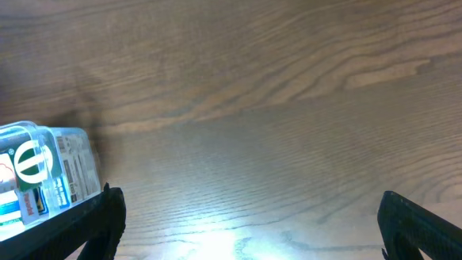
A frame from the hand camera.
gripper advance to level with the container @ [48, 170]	0.179 metres
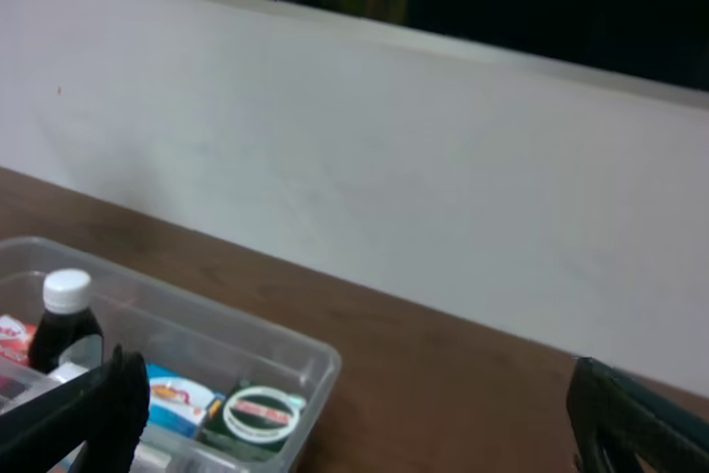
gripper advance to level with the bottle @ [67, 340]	0.190 metres
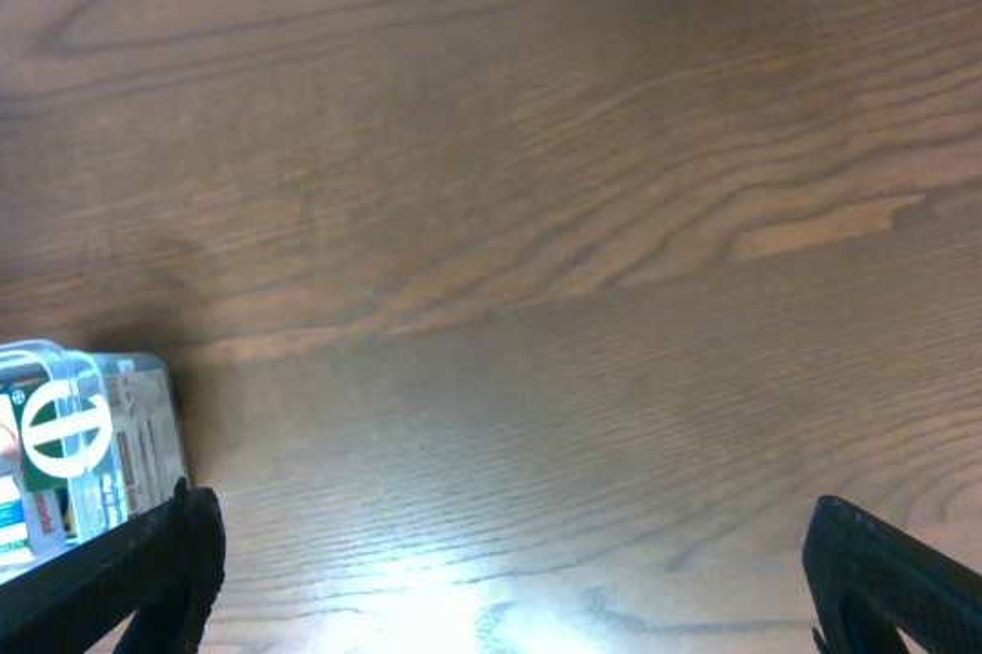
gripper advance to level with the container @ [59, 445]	0.210 metres
